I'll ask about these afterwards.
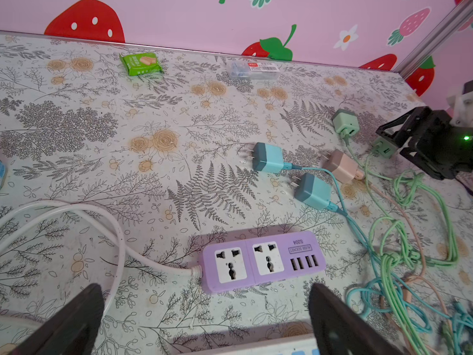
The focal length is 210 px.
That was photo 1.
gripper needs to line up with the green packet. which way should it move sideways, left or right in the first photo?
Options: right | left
left

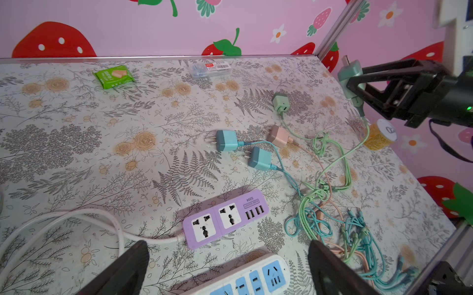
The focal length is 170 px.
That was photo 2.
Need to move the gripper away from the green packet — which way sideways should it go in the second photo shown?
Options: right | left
right

